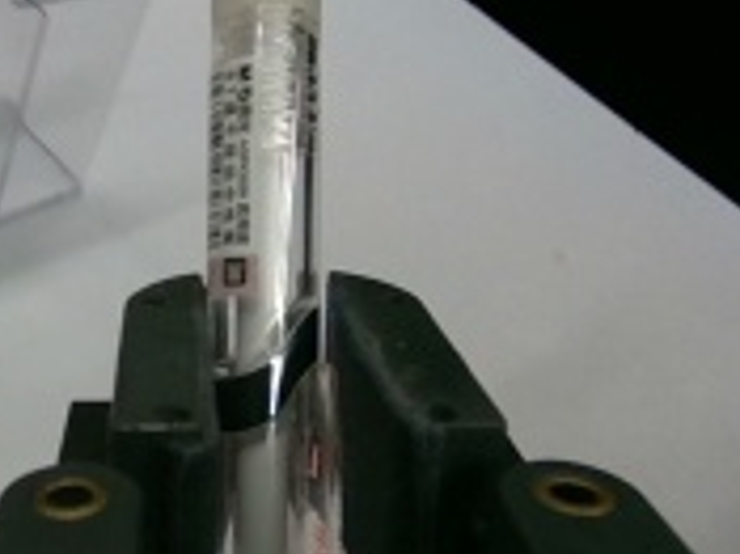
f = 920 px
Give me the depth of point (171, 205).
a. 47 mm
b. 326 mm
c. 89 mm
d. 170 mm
b. 326 mm

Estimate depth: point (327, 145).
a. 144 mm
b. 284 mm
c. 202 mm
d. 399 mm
d. 399 mm

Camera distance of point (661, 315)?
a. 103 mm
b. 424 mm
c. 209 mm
b. 424 mm

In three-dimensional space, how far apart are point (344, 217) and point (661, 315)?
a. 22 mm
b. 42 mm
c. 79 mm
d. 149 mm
d. 149 mm

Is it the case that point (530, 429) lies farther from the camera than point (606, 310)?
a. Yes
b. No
b. No

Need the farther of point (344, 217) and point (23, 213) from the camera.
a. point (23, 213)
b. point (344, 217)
b. point (344, 217)

